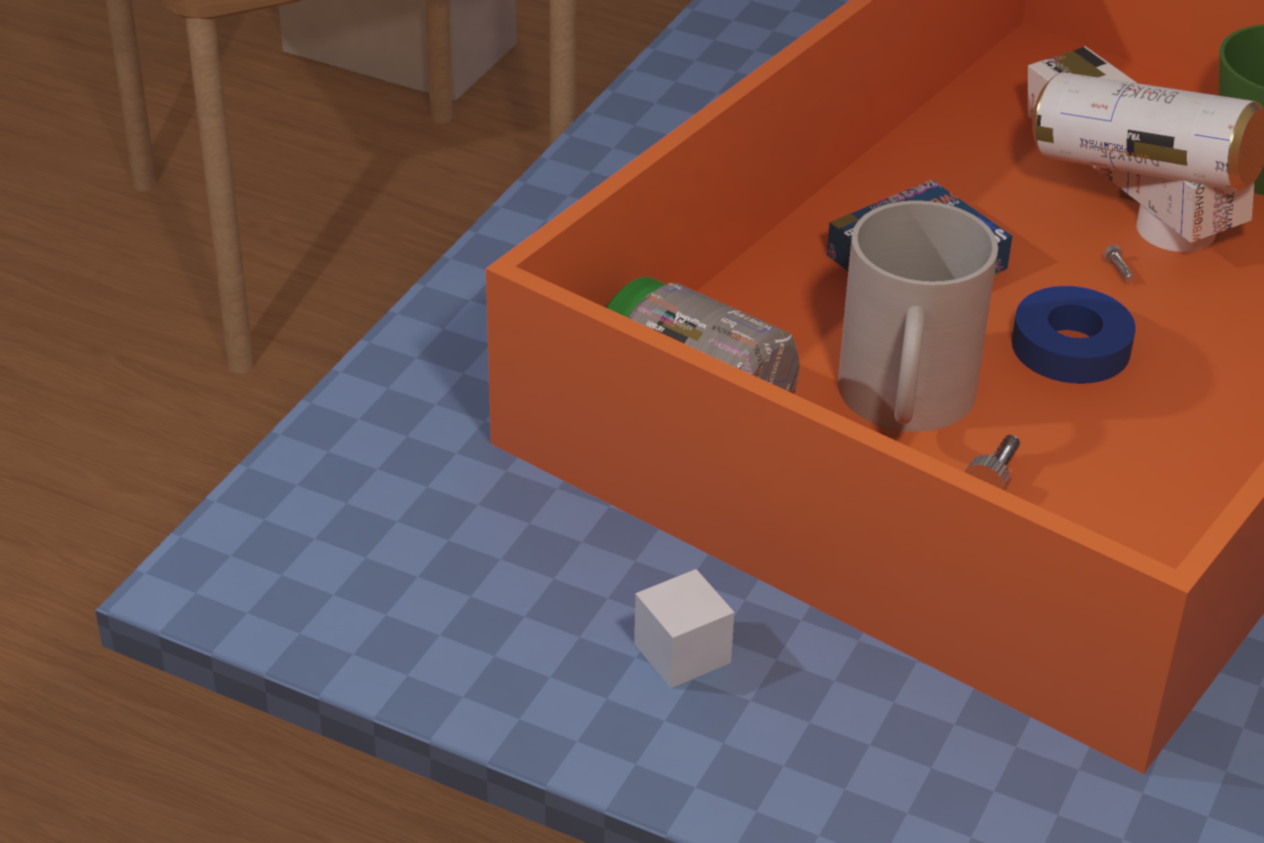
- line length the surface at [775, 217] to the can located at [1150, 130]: 0.2 metres
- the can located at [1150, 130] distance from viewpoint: 1.4 metres
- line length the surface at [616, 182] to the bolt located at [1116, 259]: 0.3 metres
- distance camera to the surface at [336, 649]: 1.1 metres
